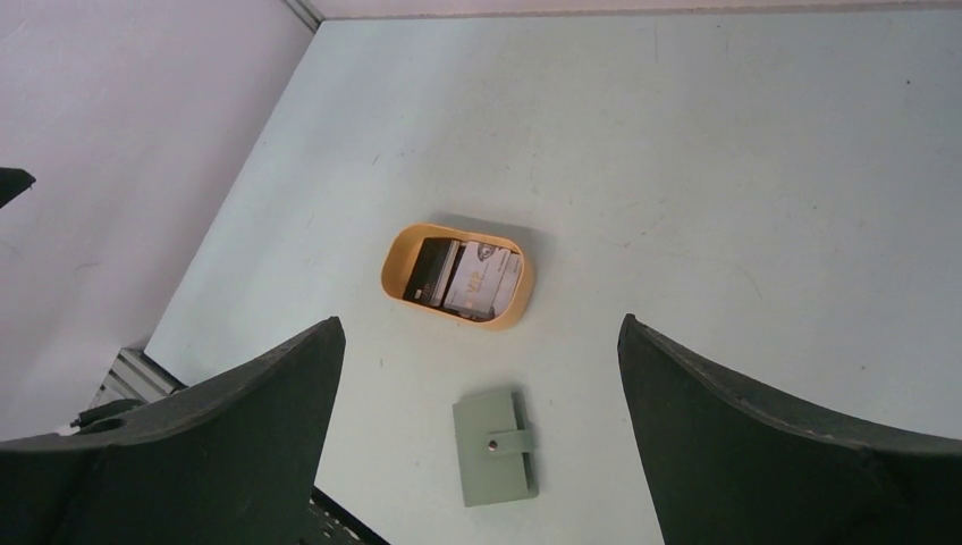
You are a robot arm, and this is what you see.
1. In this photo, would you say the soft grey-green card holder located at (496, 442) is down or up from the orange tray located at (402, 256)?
down
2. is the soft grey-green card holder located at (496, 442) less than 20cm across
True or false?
true
